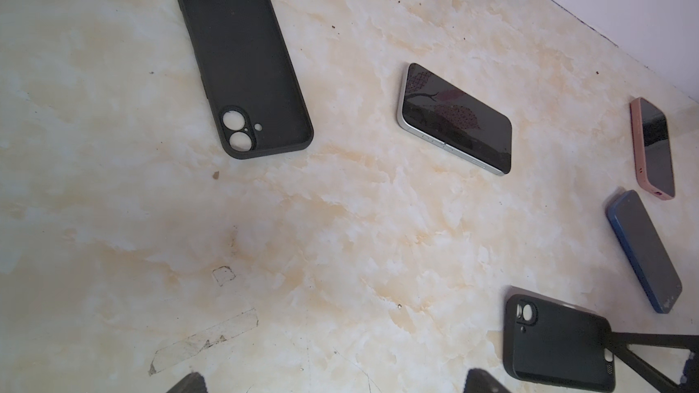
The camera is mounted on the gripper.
**Question:** Horizontal alignment with the glossy silver-edged phone at [455, 121] requires moving which way, left or right?
**Answer:** Right

**Question:** The glossy silver-edged phone at [455, 121]: how far in front of the fingers, along the direction the hand points?
**Answer:** 10 inches

**Question:** Looking at the wrist camera feed, what's the up/down separation between the glossy silver-edged phone at [455, 121] and the gripper's pointing line?
**Answer:** Up by 2 inches

